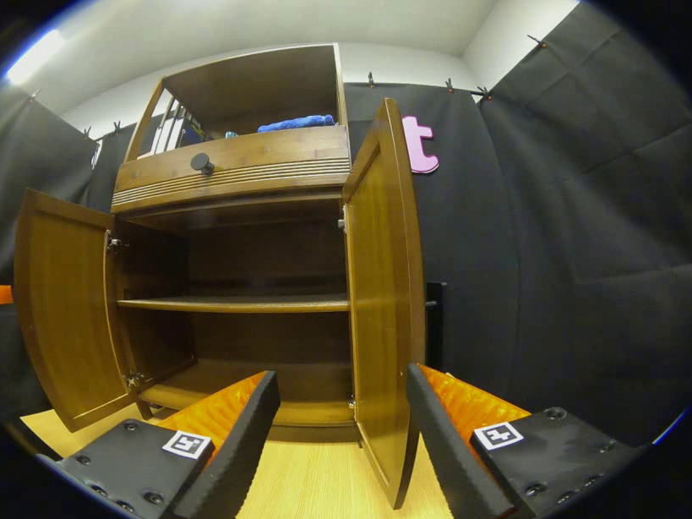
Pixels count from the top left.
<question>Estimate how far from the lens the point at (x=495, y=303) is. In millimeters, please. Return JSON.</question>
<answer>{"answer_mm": 897}</answer>
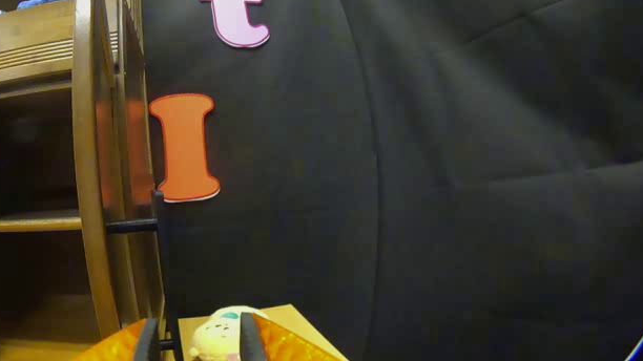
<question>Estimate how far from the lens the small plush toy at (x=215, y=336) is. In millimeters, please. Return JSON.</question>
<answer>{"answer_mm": 596}</answer>
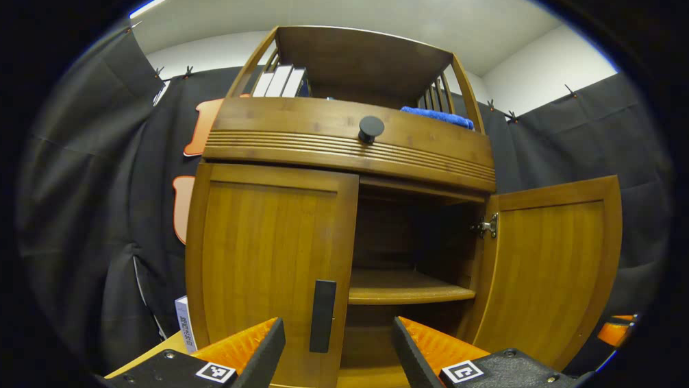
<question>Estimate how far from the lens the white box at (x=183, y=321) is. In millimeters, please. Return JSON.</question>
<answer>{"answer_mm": 348}</answer>
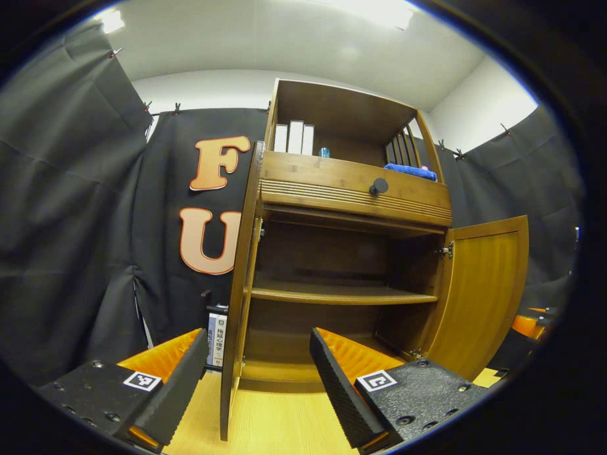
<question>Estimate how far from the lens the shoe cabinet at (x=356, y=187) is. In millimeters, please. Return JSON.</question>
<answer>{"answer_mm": 487}</answer>
